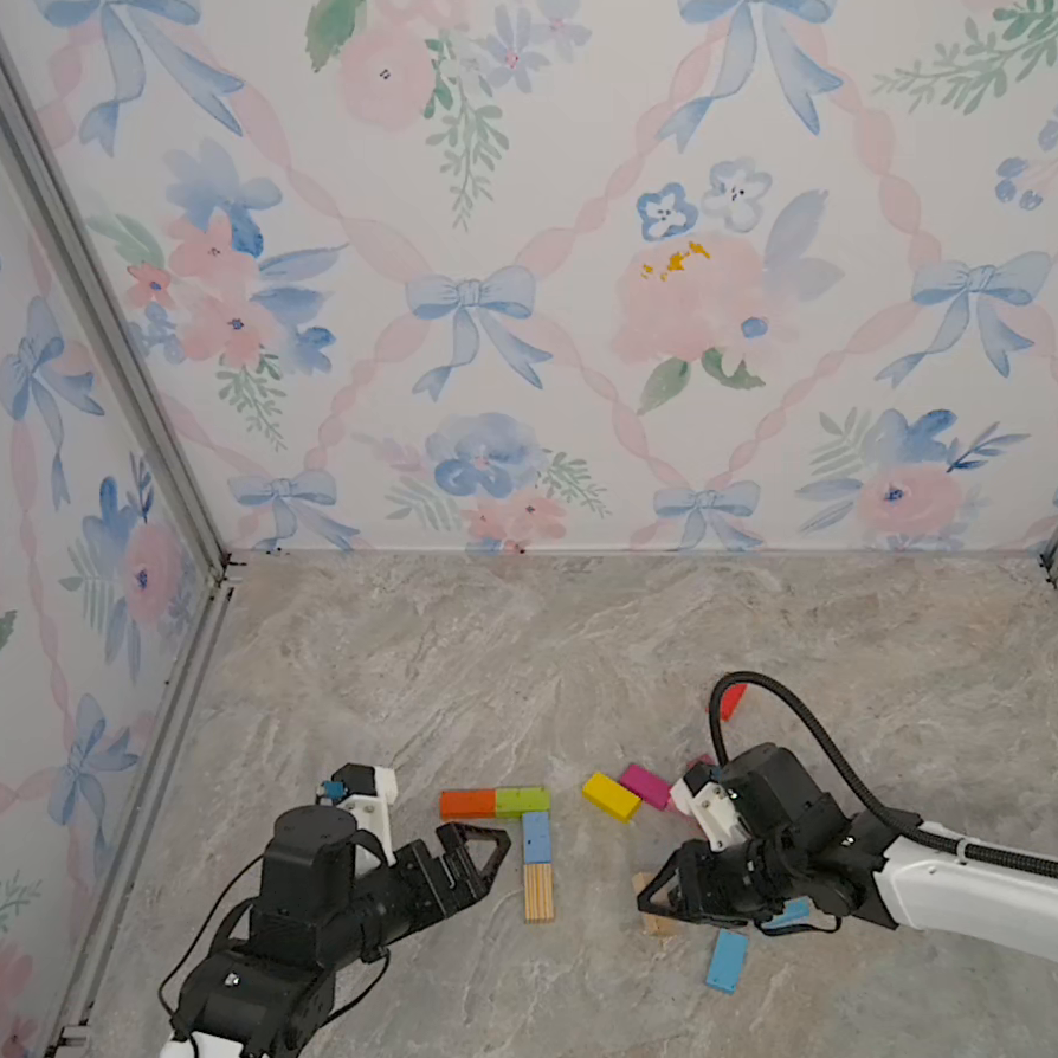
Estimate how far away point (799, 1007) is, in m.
0.86
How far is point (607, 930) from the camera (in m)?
0.91
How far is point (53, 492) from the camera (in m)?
0.91
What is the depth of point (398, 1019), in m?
0.85
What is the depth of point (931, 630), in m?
1.16
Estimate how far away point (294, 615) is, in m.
1.17
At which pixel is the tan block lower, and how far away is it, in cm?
(537, 878), 92.3 cm
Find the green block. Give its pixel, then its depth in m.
(510, 801), 0.982 m
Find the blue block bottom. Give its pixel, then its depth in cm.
(733, 952), 88.4 cm
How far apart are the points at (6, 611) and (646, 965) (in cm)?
70.2
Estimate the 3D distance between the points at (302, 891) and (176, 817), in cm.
47.5
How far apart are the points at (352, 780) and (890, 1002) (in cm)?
56.1
